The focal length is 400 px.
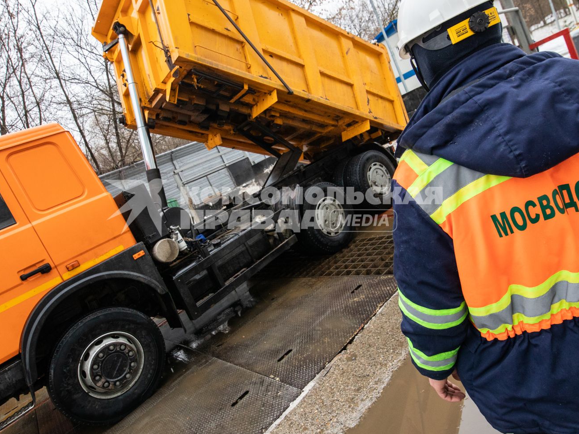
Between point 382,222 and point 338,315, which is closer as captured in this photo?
point 338,315

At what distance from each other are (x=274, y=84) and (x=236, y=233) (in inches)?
64.3

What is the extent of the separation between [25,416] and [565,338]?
4871 mm

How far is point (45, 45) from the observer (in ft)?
34.4

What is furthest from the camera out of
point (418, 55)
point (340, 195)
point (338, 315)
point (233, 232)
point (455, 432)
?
point (340, 195)

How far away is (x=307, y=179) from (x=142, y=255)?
2.58 metres

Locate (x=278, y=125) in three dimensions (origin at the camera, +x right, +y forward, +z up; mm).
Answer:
(-150, 4955, 1148)

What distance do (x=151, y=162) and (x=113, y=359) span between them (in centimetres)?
180

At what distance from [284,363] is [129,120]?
3.42 m

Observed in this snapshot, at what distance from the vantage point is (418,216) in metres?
1.09

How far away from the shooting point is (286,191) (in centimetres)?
488

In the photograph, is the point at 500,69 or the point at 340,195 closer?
the point at 500,69

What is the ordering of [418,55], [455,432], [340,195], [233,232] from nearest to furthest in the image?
[418,55] < [455,432] < [233,232] < [340,195]

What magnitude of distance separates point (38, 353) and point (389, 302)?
288 cm

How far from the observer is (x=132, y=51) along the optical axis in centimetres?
442

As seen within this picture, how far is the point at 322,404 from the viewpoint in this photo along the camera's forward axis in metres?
2.47

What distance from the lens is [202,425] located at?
8.93 ft

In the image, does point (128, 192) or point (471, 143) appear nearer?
point (471, 143)

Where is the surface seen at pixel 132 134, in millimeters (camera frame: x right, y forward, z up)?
(-4873, 12097, 2571)

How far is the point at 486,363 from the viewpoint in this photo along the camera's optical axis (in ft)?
3.62

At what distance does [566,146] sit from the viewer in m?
0.90

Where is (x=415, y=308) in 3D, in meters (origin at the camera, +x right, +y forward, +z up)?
(0.36, 1.16, -0.26)

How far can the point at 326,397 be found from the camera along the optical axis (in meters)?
2.51
